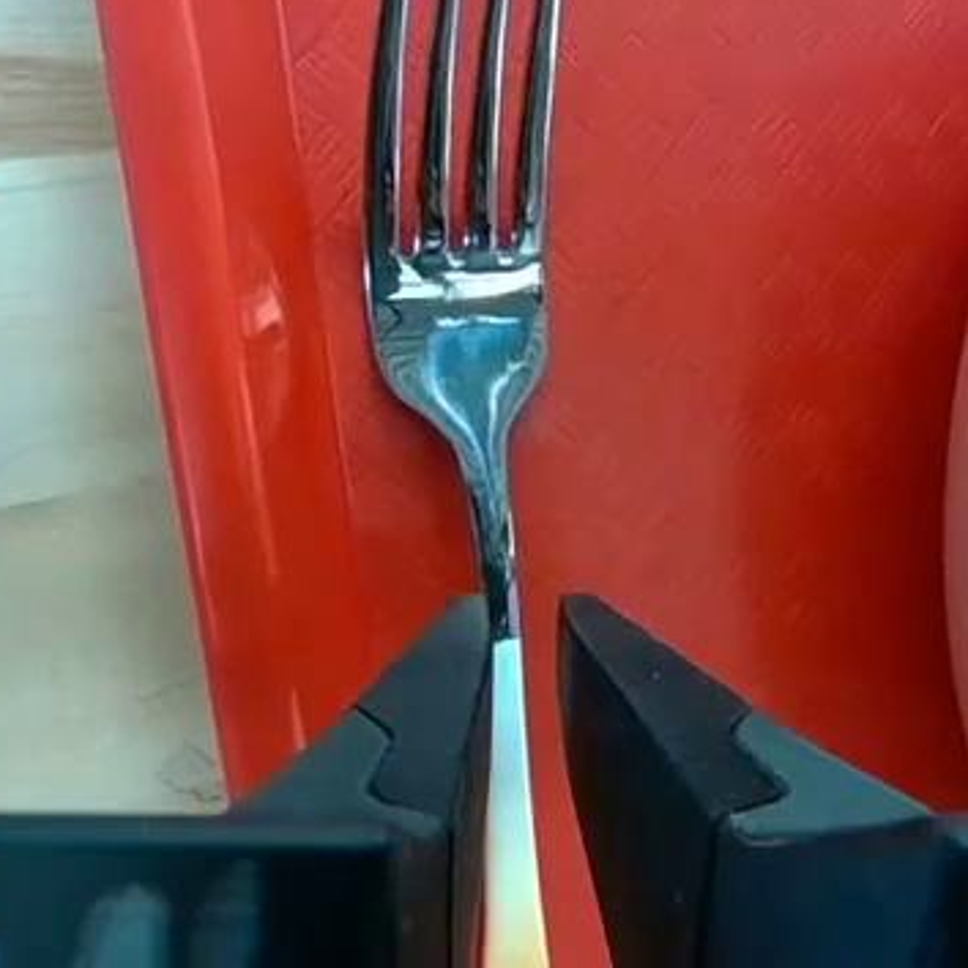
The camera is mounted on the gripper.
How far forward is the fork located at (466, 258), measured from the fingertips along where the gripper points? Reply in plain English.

The axial distance from the jaws to the fork located at (466, 258) is 3.2 cm.

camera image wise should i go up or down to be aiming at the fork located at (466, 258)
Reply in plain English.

To point right at the fork located at (466, 258), the image-frame shift for the gripper is up.

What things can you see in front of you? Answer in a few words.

A fork, a red tray-like surface, pale wood, a pinkish curved edge

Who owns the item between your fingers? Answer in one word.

Unknown

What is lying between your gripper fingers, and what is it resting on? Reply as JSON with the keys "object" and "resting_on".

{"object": "fork", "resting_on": "red tray-like surface"}

